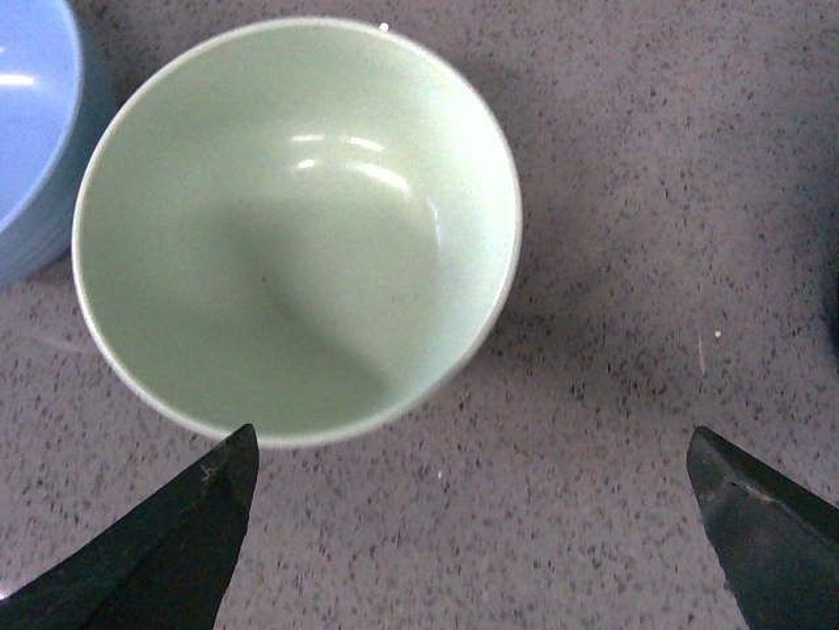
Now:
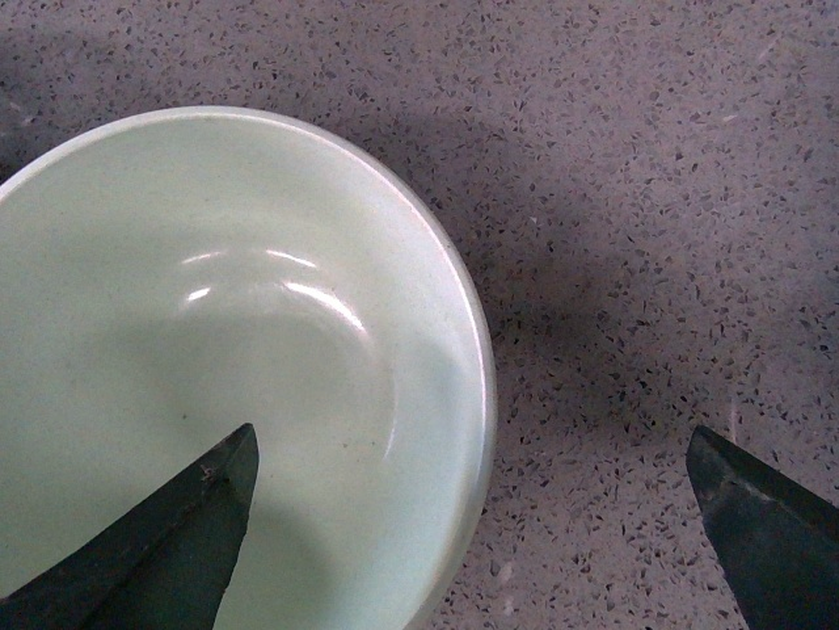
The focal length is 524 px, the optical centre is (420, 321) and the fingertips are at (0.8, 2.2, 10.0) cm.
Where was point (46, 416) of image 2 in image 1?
[162, 262]
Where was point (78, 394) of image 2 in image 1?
[185, 249]
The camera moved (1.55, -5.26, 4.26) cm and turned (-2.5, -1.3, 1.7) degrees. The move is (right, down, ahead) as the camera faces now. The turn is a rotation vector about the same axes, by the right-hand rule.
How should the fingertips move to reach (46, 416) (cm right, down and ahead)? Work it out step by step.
In image 1: (162, 262)
Lens distortion: small
With the camera's turn undone = (162, 262) rotated by (2.5, 1.3, -1.7) degrees = (173, 247)
Parallax in y = 247 - 416 = -169 px
Pixels from centre = 247 - 321 = -74 px
Depth = (focal length · move down - pixels from centre · move ahead) / parallax = (524 · (-5.26) - (-74) · 4.26) / (-169) = (-2756.24 - (-315.24)) / (-169) = -2441 / (-169) = 14.4 cm
Right of the camera ≈ -10.4 cm
Down from the camera ≈ 2.7 cm
From the fingertips = (right, down, depth) - fingertips = (-10.4, 2.7, 14.4) - (0.8, 2.2, 10.0) = (-11.2, 0.5, 4.4) cm
Between the fingers? no
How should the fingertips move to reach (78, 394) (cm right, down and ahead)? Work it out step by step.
In image 1: (185, 249)
Lens distortion: small
With the camera's turn undone = (185, 249) rotated by (2.5, 1.3, -1.7) degrees = (195, 233)
Parallax in y = 233 - 394 = -161 px
Pixels from centre = 233 - 321 = -88 px
Depth = (focal length · move down - pixels from centre · move ahead) / parallax = (524 · (-5.26) - (-88) · 4.26) / (-161) = (-2756.24 - (-374.88)) / (-161) = -2381.36 / (-161) = 14.8 cm
Right of the camera = (x - centre x) · depth / focal length = (78 - 420) · 14.8 / 524 = -9.7 cm
Down from the camera = (y - centre y) · depth / focal length = (394 - 321) · 14.8 / 524 = 2.1 cm
From the fingertips = (right, down, depth) - fingertips = (-9.7, 2.1, 14.8) - (0.8, 2.2, 10.0) = (-10.5, -0.1, 4.8) cm
Between the fingers? no
